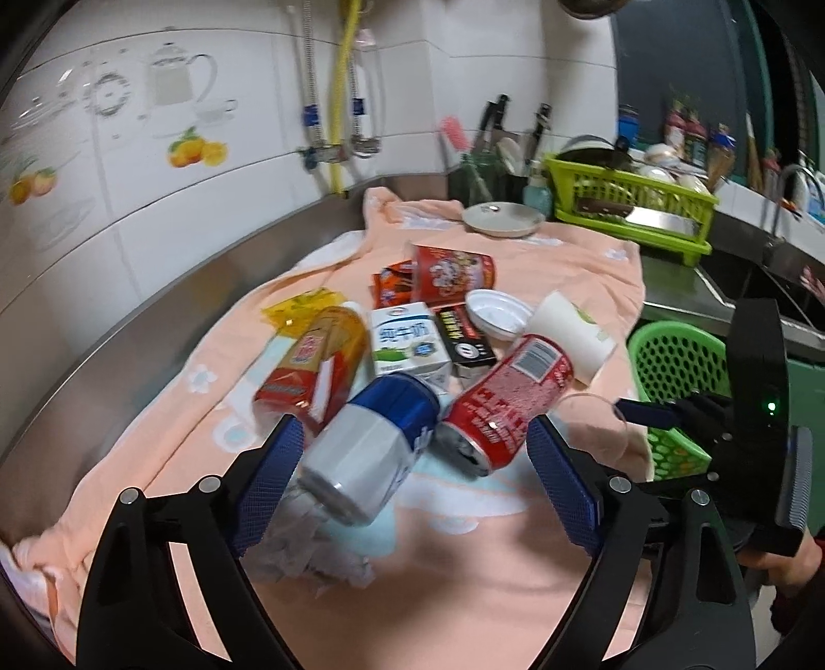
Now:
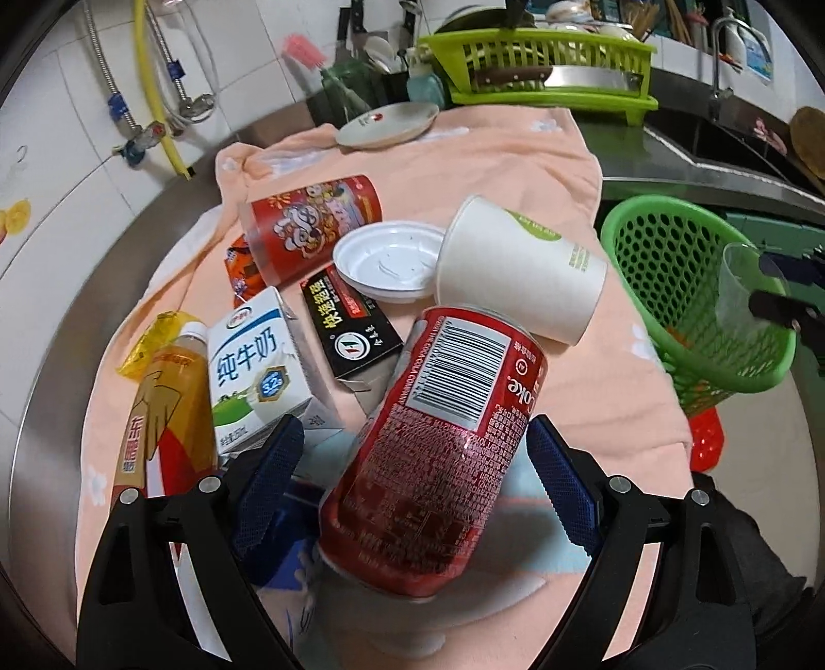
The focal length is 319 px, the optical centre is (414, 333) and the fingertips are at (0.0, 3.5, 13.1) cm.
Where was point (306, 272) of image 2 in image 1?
[440, 303]
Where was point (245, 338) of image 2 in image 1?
[403, 323]
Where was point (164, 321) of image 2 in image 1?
[322, 292]
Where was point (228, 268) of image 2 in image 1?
[378, 281]
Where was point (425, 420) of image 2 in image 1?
[518, 372]
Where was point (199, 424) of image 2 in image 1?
[356, 358]
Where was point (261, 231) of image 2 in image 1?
[421, 267]
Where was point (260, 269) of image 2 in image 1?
[413, 289]
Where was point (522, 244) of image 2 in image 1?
[575, 323]
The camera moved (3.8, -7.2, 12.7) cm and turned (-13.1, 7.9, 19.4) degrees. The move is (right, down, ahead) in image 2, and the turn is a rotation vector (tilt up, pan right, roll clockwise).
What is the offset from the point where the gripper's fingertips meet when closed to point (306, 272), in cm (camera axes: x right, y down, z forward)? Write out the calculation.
In image 1: (440, 303)
Lens distortion: too large to triangulate
Depth by eye ≈ 25.3 cm
Right of the camera ≈ -9.1 cm
Down from the camera ≈ -5.1 cm
Offset = (right, down, depth) - fingertips = (-9.1, -5.1, 25.3) - (0.0, 3.5, 13.1) = (-9.1, -8.6, 12.2) cm
Between the fingers? no
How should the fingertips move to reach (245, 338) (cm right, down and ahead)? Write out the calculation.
In image 1: (403, 323)
Lens distortion: too large to triangulate
Depth by eye ≈ 18.0 cm
Right of the camera ≈ -10.6 cm
Down from the camera ≈ 0.3 cm
Offset = (right, down, depth) - fingertips = (-10.6, 0.3, 18.0) - (0.0, 3.5, 13.1) = (-10.6, -3.2, 4.9) cm
Between the fingers? no
